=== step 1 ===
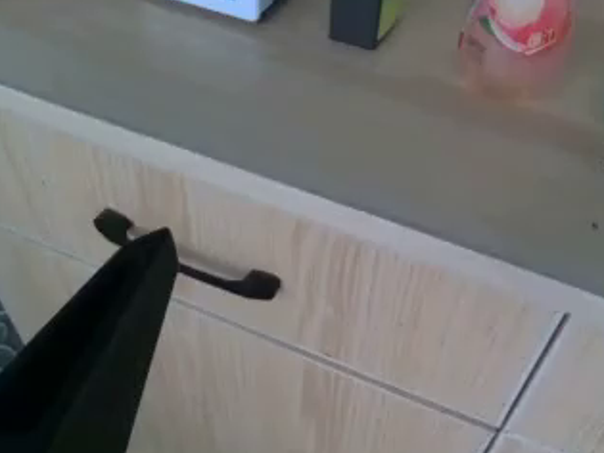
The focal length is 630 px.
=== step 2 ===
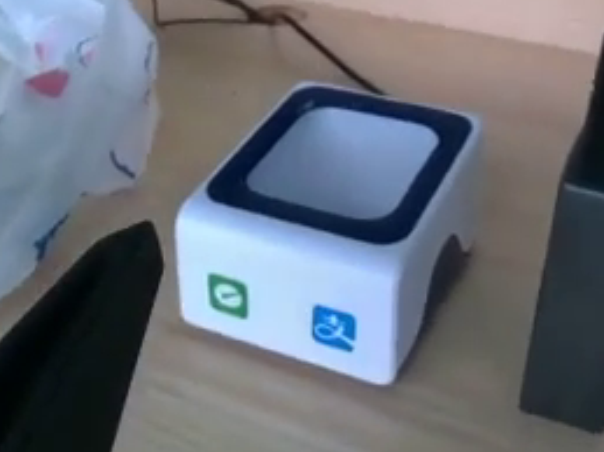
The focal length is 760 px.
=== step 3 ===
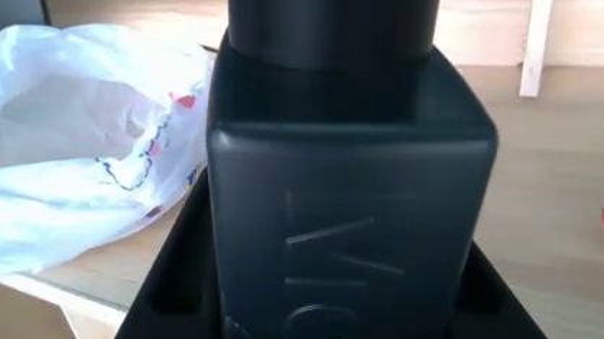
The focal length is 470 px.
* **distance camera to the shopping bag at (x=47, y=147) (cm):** 48.6
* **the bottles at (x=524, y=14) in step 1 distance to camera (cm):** 34.7
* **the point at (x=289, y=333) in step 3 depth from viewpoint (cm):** 7.2
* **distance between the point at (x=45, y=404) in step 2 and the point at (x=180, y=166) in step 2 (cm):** 36.4
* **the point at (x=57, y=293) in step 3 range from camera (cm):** 33.5
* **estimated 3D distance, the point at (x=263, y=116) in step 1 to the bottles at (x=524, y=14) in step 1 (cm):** 15.8
